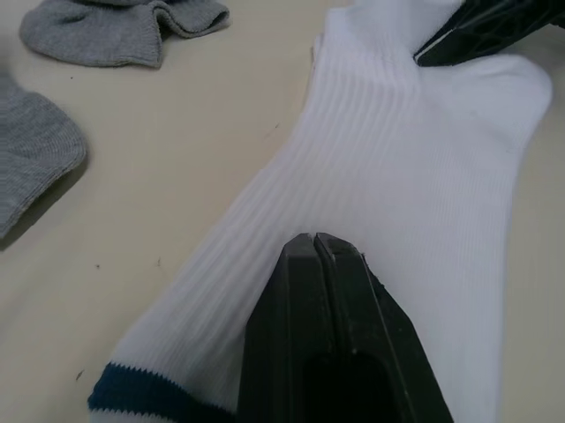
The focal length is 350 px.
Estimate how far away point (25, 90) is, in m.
0.142
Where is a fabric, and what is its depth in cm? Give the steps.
Location: (81, 33)
Edge pixels: (20, 33), (207, 33)
Span in pixels = 207 − 20 = 187 px
Physical span ≈ 8.5 cm
Depth = focal length × physical span / span in pixels = 350 × 8.5 / 187 = 15.9 cm
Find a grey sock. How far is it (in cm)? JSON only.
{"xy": [41, 143], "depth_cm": 12.3}
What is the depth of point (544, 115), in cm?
14.3
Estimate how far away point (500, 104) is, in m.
0.142
